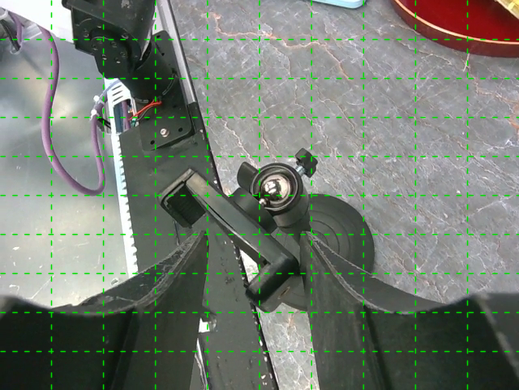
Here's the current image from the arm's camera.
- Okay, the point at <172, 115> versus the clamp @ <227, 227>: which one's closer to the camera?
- the clamp @ <227, 227>
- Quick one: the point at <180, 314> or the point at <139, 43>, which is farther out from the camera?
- the point at <139, 43>
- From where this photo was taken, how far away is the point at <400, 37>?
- 0.370 meters
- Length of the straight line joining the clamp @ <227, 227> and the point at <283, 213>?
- 0.030 meters
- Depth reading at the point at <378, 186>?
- 0.316 meters
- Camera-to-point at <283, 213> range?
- 0.155 meters
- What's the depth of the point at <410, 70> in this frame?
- 0.351 meters
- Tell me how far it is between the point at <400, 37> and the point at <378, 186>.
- 0.191 meters
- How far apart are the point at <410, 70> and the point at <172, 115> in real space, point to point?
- 0.287 meters
